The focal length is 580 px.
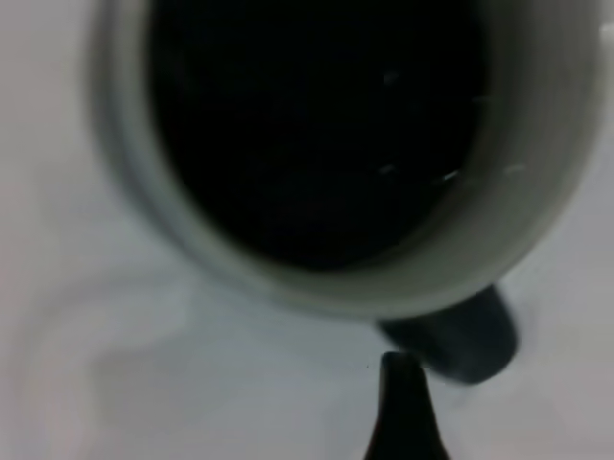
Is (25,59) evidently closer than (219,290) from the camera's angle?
Yes

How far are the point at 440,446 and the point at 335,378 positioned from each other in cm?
12.2

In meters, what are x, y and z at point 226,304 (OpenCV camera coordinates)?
(-0.025, 0.023, 0.193)

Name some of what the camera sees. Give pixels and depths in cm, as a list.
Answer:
- handle (460, 335): 22.0 cm

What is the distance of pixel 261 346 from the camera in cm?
20.0

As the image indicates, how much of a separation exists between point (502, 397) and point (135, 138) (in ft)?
0.573

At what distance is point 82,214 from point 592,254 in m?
0.197

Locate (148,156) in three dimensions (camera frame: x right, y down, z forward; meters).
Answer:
(-0.046, -0.023, 0.175)

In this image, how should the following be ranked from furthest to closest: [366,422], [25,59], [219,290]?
[366,422] → [219,290] → [25,59]

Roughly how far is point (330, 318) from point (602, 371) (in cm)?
13.3

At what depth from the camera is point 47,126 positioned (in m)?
0.166

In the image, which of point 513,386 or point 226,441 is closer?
point 226,441

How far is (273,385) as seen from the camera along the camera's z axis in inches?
8.02

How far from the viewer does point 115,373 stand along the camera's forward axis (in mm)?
184

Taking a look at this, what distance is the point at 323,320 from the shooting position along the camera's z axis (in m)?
0.206

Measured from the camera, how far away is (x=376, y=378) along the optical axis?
0.713ft

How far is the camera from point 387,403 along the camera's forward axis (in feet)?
0.333

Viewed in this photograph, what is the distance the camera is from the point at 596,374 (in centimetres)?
25.5
